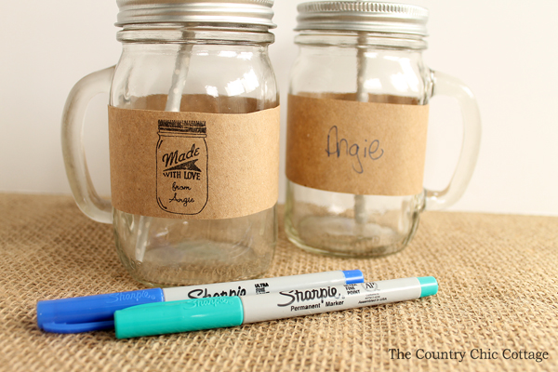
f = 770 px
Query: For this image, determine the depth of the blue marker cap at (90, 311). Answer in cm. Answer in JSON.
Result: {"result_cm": 31.5}
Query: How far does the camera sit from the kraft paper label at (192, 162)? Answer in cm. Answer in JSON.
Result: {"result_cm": 33.7}
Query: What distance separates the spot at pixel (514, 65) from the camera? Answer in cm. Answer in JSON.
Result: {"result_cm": 47.6}
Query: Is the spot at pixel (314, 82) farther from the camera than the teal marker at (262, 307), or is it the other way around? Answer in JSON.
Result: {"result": "spot at pixel (314, 82)"}
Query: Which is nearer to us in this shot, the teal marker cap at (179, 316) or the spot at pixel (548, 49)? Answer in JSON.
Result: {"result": "teal marker cap at (179, 316)"}
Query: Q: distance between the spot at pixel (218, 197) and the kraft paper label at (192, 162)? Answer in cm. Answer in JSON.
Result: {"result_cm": 2.0}
